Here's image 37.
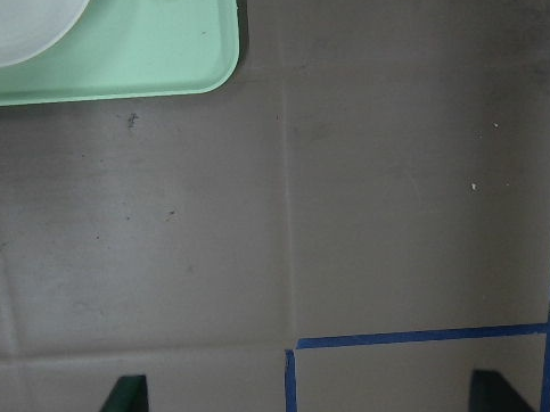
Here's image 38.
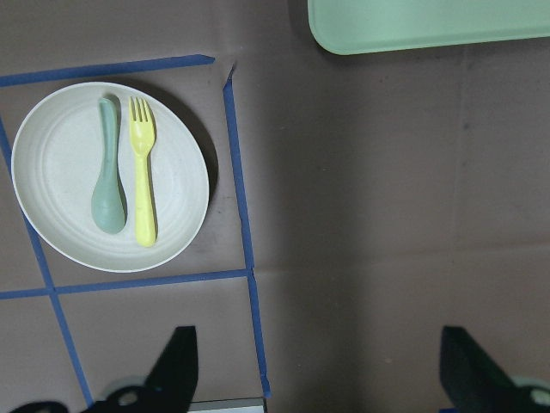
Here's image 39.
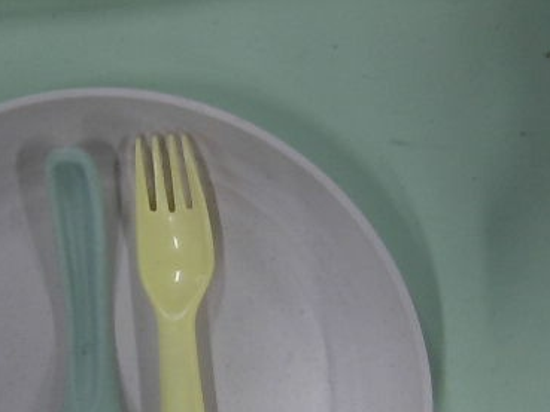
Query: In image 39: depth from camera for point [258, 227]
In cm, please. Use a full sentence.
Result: The depth of point [258, 227] is 22.9 cm.
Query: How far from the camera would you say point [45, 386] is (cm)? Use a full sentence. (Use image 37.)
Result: The distance from the camera to point [45, 386] is 47.4 cm.
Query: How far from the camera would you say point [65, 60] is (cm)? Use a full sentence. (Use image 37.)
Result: The scene depth at point [65, 60] is 40.1 cm.
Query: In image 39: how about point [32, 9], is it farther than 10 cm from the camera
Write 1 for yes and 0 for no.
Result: 1
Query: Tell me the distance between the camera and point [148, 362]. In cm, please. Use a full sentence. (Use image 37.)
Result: In camera coordinates, point [148, 362] has a depth of 47.2 cm.
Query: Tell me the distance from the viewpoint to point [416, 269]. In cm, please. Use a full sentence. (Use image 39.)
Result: Point [416, 269] appears at a camera distance of 23.8 cm.
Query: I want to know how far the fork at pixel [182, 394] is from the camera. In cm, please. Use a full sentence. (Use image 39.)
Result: Looking through the camera, the fork at pixel [182, 394] is about 21.9 cm away.
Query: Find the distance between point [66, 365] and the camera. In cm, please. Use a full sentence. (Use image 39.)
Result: The depth of point [66, 365] is 22.1 cm.
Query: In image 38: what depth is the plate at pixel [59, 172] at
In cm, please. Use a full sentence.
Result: Seen from the camera, the plate at pixel [59, 172] lies at a depth of 43.3 cm.
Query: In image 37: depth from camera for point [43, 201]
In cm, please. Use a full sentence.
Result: Point [43, 201] sits 43.0 cm from the camera.
